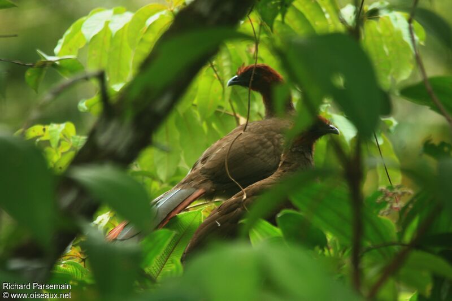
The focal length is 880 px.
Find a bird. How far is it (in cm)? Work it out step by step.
Pixel: (240, 155)
Edge pixels: (113, 240), (289, 96)
Apparent size = sqrt((289 - 113)^2 + (240 - 96)^2) = 227 px
Actual size ≈ 37.0 cm
Depth = focal length * actual size / apparent size = 880 * 37.0 / 227 = 143.4 cm
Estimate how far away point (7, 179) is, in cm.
53.5
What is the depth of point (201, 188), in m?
1.362
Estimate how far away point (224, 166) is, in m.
1.400
